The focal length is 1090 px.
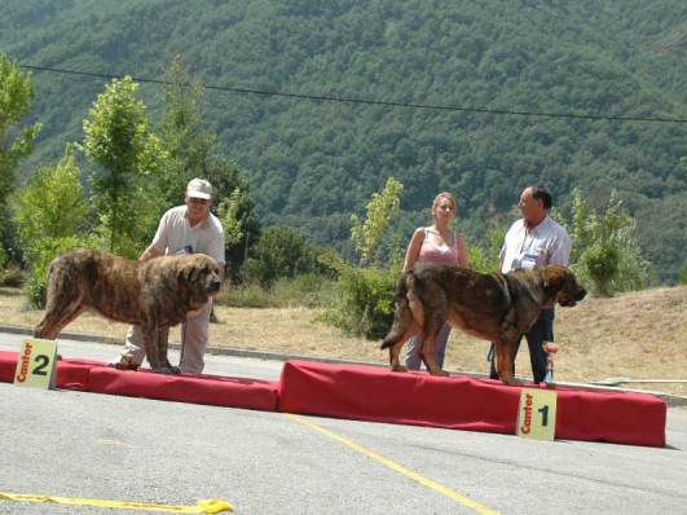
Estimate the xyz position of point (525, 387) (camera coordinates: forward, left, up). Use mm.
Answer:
(10479, -1754, -1250)

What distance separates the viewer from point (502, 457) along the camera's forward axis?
29.1ft

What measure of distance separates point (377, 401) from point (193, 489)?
4.24 m

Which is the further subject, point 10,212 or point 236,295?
point 10,212

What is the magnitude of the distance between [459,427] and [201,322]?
2.90m

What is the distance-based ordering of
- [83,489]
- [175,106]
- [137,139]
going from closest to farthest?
[83,489], [137,139], [175,106]

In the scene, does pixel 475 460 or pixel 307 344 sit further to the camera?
pixel 307 344

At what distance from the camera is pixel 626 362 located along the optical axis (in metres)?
22.9

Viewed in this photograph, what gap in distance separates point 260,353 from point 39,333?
38.6ft

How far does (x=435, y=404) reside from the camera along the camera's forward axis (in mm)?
10443

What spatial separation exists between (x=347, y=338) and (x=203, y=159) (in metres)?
46.9

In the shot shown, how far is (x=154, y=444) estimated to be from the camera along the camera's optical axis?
25.9 ft

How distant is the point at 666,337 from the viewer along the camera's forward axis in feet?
81.5

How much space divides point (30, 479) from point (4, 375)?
15.8ft

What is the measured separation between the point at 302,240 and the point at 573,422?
66141mm

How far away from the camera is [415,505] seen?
6479 mm

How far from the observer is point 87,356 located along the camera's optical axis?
17.8 metres

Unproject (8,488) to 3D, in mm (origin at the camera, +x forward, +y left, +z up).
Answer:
(6017, 1848, -1273)

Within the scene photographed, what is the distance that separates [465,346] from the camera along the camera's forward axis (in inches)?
965

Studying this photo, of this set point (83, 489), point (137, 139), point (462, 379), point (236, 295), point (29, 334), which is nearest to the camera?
point (83, 489)

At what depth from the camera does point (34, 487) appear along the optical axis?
20.0 ft

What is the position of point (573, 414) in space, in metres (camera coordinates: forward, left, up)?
(10.48, -2.21, -1.51)

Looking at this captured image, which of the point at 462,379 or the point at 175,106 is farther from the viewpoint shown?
the point at 175,106
